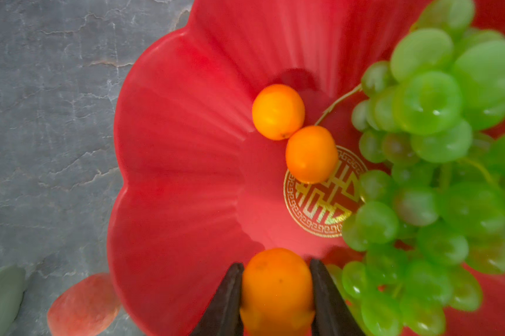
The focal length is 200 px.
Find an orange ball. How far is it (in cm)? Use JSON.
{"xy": [278, 108], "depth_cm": 11.4}
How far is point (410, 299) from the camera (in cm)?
9.6
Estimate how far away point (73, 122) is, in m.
0.185
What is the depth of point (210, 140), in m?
0.133
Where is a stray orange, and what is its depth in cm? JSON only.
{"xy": [276, 300], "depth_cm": 7.6}
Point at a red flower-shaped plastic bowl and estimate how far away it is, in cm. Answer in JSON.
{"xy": [210, 203], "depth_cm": 14.0}
